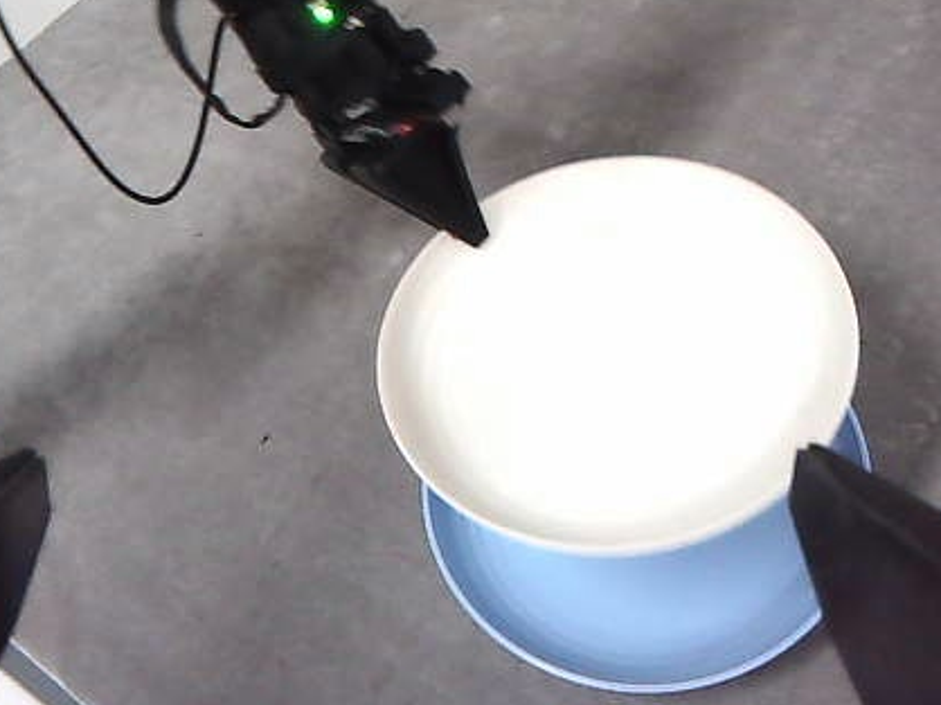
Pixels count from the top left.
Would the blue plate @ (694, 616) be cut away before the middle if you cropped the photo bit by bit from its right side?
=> Yes.
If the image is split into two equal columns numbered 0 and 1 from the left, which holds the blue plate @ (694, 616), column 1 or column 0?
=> Column 1.
